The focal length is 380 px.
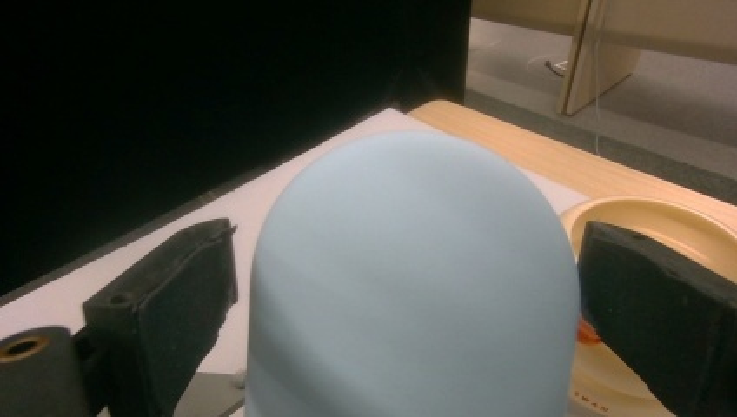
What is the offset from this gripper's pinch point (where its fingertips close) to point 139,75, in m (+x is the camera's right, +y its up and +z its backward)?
(-0.487, 0.286, -0.676)

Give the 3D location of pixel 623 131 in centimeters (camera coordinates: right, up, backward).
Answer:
(107.3, 32.5, -157.8)

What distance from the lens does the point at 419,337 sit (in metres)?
0.079

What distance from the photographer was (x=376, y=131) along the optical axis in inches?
19.78

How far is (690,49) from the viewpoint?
1.261m

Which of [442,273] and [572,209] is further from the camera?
[572,209]

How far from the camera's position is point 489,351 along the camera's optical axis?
79mm

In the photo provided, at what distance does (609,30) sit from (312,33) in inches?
44.02

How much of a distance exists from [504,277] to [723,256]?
0.195m

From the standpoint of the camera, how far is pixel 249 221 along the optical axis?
40.1 cm

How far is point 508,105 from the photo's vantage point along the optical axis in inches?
73.49

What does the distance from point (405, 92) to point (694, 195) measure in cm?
122.4

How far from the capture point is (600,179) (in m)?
0.404

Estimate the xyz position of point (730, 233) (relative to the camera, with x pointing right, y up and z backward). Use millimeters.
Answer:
(185, -13, -192)

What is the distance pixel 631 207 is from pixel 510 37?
8.602 feet

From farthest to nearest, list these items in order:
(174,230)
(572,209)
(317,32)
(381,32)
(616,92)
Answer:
1. (616,92)
2. (381,32)
3. (317,32)
4. (174,230)
5. (572,209)

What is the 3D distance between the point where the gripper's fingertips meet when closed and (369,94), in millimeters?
1355

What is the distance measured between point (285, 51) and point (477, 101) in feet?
3.838

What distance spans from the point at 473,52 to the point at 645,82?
3.114 feet

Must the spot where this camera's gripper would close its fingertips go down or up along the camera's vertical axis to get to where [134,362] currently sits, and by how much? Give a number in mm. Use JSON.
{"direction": "down", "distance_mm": 18}

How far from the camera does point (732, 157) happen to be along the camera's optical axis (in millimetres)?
1381

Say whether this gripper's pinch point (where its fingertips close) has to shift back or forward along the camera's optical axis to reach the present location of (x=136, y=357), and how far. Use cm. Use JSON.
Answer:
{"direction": "back", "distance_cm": 5.3}

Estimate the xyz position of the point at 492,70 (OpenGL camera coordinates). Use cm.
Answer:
(71.6, 79.2, -216.1)

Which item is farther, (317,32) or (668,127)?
(668,127)

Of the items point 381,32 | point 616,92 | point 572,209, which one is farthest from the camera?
point 616,92

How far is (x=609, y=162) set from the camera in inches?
16.83

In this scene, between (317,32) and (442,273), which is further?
(317,32)
